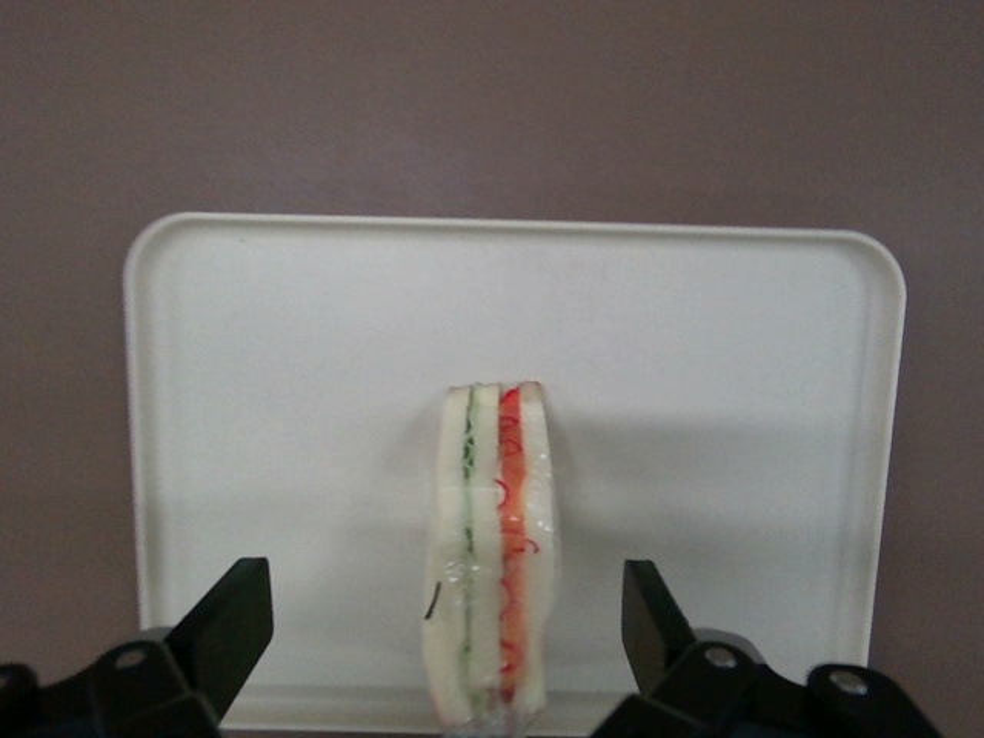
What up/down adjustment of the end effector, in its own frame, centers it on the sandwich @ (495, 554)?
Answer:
Down 29mm
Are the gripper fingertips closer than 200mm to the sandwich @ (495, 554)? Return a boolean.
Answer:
True
